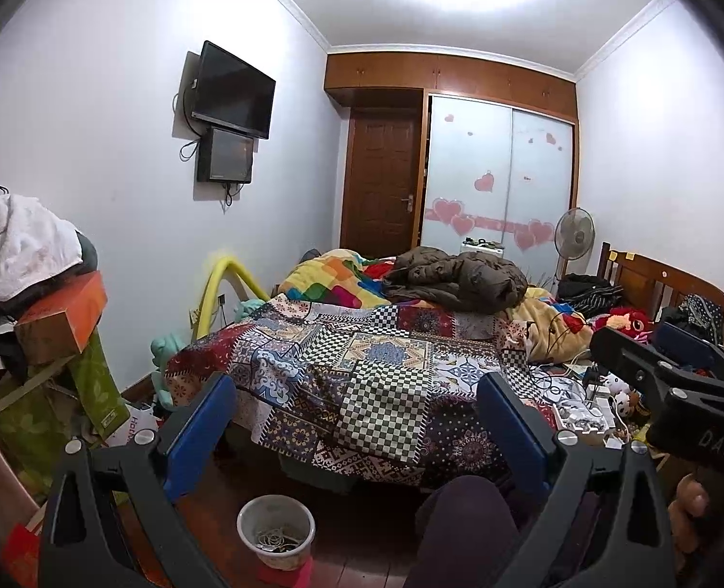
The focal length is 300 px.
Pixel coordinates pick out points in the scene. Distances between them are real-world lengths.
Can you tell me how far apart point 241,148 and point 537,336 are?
1.720m

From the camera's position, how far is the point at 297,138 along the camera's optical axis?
2184mm

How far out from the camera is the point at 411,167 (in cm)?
303.0

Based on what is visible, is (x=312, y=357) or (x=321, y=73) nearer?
(x=312, y=357)

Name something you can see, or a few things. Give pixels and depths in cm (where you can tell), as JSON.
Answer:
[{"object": "red mat", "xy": [285, 577]}, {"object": "small white bin", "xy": [276, 530], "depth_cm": 60.0}, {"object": "bed", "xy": [375, 366], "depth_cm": 73.7}, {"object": "wooden floor", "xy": [355, 548]}]

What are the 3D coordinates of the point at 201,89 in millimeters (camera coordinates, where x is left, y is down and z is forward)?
(744, -954, 978)

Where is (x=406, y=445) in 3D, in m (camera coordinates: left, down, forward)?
(-0.100, 0.336, 0.592)

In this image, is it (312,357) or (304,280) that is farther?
(304,280)

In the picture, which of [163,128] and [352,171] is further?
[352,171]

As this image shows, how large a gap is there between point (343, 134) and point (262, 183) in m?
1.714

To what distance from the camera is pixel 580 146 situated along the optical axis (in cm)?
198.0

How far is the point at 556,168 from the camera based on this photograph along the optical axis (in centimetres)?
217.2

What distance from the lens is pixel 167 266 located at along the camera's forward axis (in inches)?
46.57

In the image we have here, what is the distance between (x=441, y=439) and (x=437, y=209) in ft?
7.563

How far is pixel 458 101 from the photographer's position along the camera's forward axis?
2203 millimetres

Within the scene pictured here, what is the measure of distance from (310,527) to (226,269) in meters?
1.477

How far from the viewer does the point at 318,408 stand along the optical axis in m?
0.642

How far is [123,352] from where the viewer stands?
953mm
